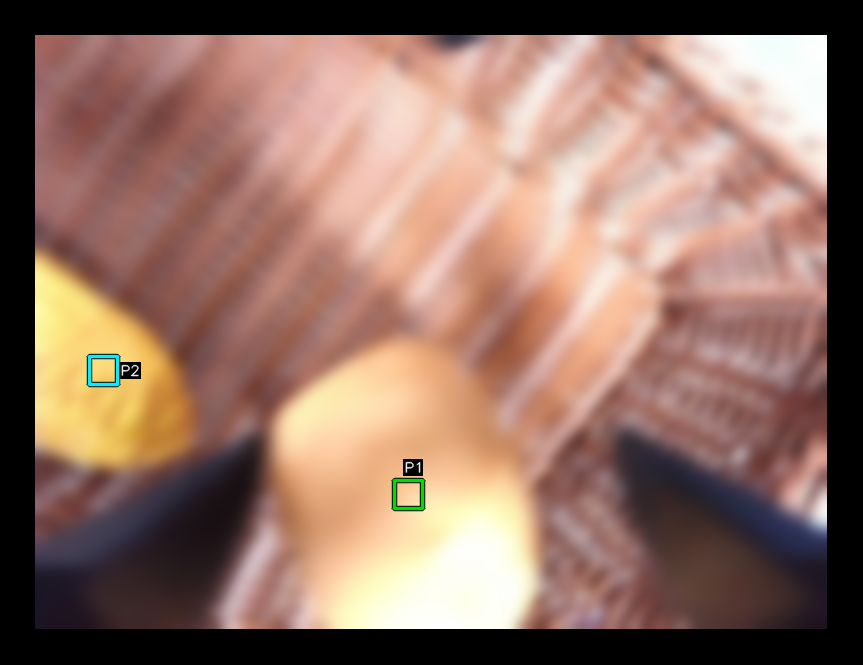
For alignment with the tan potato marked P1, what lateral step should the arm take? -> 0.6 cm left
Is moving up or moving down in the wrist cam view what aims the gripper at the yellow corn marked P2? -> Up
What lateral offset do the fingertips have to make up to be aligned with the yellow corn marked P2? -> 8.6 cm left
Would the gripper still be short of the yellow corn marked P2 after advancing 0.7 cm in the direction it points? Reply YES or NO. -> YES
